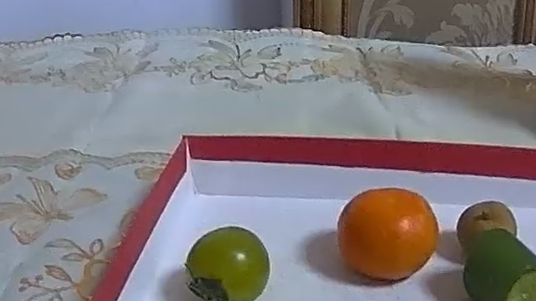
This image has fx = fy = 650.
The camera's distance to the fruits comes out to 26.9 centimeters.
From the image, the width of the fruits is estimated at 4.6 centimeters.
